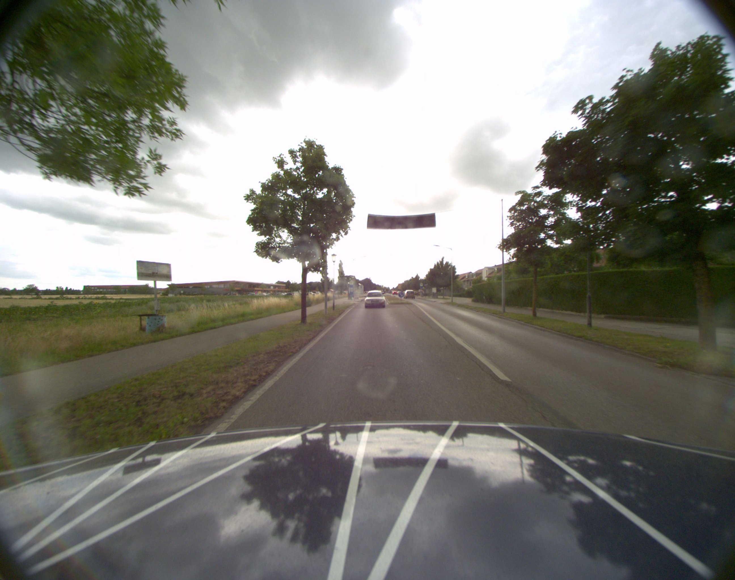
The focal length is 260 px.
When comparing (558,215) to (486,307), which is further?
(486,307)

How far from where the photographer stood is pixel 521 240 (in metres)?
11.4

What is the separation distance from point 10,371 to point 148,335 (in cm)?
365

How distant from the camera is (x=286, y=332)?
10218mm

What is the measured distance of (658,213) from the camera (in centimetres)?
533

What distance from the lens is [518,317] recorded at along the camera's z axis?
43.9ft

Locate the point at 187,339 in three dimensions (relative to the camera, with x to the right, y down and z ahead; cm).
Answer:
(-672, 174, 956)

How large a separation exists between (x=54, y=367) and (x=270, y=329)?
6.33m

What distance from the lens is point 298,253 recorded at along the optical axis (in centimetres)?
1093

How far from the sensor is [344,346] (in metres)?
7.57

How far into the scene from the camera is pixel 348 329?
10.9 m

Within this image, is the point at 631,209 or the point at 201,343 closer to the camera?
the point at 631,209

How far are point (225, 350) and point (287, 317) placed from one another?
9.25 metres

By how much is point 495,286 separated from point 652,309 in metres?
11.7

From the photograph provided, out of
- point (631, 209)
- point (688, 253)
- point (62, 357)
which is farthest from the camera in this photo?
point (62, 357)

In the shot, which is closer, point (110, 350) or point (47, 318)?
point (110, 350)

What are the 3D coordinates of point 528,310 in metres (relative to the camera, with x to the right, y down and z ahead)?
(11.07, 1.21, 17.93)

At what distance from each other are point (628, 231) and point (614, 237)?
42 centimetres

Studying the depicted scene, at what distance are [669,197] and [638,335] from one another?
567 centimetres

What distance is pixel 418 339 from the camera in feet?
27.4

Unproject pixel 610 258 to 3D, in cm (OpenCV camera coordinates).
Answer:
(701, -101, 747)

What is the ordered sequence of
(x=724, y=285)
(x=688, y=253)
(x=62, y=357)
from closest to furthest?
(x=688, y=253), (x=62, y=357), (x=724, y=285)

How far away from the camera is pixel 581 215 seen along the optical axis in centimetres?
713
